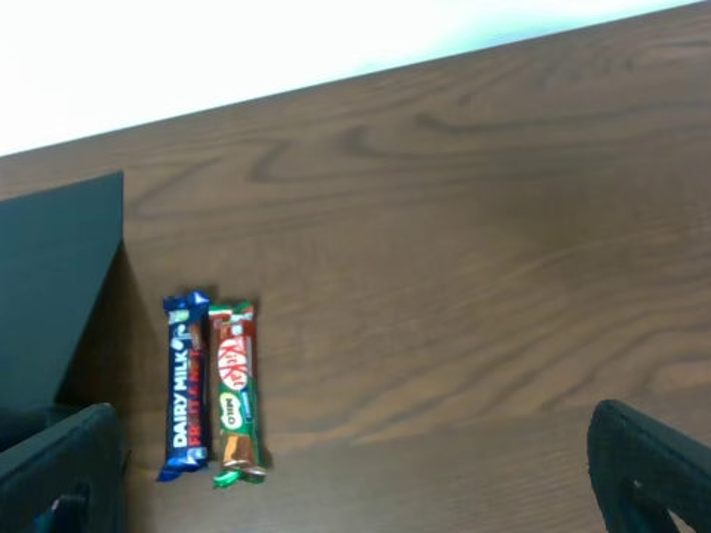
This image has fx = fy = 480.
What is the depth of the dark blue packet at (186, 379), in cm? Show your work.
True span ≈ 14.1 cm
Edge pixels: (183, 472), (189, 293)
Span in the image = √((189 - 183)² + (472 - 293)²) = 179 px
Distance = focal length · true span / span in the image = 480 · 14.1 / 179 = 37.8 cm
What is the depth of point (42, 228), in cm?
47.7
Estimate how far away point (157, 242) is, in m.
0.455
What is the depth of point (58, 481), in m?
0.078
